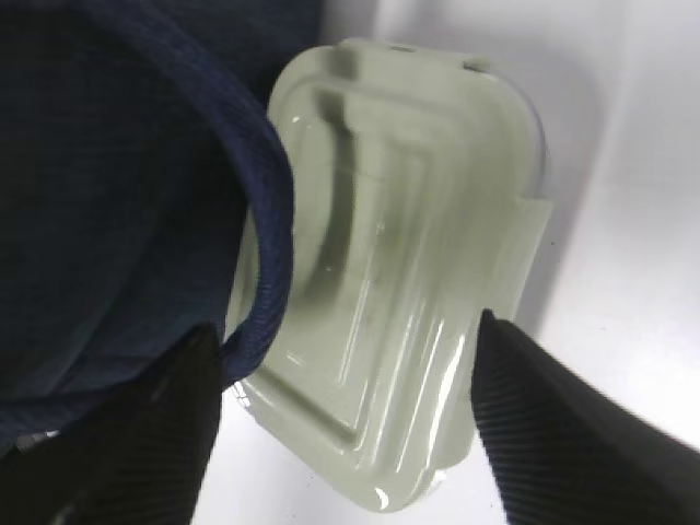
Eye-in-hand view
how far forward must the claw go to be level with the lid at 405,283
Tell me briefly.

About 46 millimetres.

The lid at 405,283 is on the left or the right of the end effector? Tell me briefly.

Right, I think.

